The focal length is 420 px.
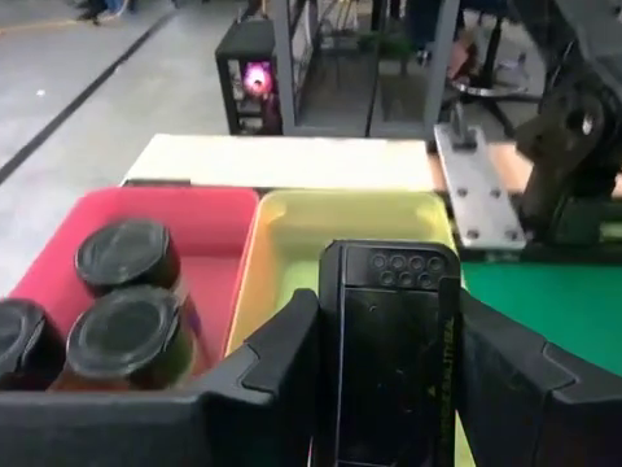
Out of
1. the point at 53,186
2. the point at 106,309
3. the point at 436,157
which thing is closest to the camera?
the point at 106,309

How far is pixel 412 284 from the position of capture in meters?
0.089

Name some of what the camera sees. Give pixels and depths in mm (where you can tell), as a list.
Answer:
- pink bin [201,213]: 312 mm
- yellow bin [349,234]
- dark rectangular tin [390,350]: 87 mm

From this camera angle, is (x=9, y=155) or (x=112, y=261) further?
(x=9, y=155)

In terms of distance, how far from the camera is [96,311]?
177 mm

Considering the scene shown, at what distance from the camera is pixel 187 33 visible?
10.879 feet

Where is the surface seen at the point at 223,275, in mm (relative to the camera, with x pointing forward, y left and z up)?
(325, 66, -32)

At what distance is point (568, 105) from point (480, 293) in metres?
0.141

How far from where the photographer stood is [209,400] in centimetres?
3.7

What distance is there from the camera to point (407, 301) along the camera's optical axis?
0.088 m

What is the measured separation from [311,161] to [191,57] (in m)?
2.834

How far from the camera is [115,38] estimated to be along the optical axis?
3263mm

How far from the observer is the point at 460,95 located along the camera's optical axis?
2077 mm

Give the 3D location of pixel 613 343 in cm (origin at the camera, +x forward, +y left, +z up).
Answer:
(26.9, -20.6, -7.4)

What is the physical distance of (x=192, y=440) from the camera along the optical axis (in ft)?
0.121

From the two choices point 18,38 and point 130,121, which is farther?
point 18,38

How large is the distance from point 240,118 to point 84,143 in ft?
2.751

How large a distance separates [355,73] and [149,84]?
1307 millimetres
